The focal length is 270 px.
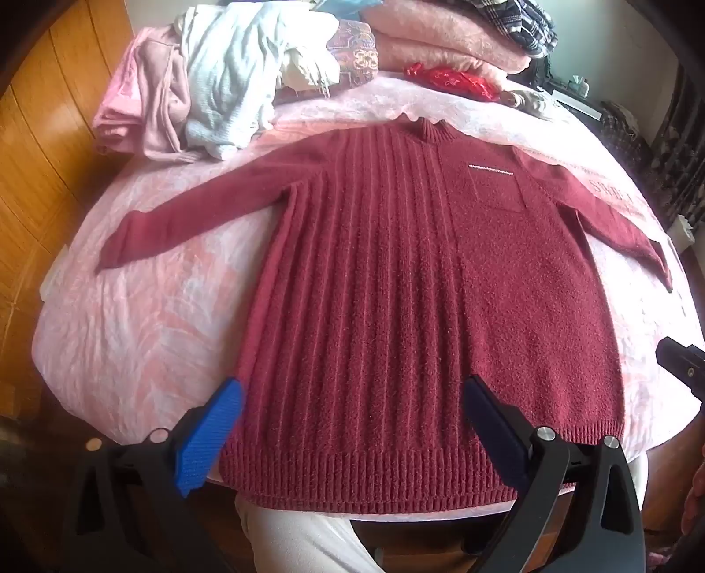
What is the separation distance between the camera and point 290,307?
0.28 meters

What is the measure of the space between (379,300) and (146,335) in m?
0.31

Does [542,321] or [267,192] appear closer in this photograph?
[542,321]

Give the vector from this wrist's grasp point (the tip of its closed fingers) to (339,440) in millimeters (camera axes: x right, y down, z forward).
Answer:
(-11, 90, 87)

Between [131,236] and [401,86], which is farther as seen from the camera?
[401,86]

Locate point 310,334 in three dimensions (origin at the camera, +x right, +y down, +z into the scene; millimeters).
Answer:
(-42, 34, 267)

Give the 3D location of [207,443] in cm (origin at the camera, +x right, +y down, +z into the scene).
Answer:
(-5.1, 5.0, 7.5)

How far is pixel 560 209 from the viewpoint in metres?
0.33

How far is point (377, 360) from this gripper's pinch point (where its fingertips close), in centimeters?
12.8

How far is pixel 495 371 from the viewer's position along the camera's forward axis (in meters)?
0.24

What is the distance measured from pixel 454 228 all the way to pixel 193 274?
0.35m

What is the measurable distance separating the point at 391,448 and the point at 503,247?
27.3cm

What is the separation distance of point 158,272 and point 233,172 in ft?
0.73

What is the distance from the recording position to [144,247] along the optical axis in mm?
349

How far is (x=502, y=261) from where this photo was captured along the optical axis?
0.30 metres

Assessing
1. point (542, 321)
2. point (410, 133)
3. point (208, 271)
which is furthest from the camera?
point (410, 133)

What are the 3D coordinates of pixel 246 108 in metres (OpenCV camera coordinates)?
(-0.206, -0.370, 0.399)

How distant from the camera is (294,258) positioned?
12.26 inches

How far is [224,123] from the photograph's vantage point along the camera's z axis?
16.01 inches

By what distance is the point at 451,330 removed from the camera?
0.850 ft

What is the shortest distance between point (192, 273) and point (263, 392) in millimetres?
199

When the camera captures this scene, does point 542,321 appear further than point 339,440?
Yes

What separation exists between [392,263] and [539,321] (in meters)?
0.19

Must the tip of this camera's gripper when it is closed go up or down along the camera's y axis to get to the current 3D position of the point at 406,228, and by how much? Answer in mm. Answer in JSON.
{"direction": "up", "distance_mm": 121}

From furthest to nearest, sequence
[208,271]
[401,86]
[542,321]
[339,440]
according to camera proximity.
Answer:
[401,86] > [208,271] > [542,321] > [339,440]

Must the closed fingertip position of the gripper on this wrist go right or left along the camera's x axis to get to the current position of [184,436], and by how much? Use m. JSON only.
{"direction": "left", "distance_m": 0.053}

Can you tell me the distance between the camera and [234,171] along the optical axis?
421 mm
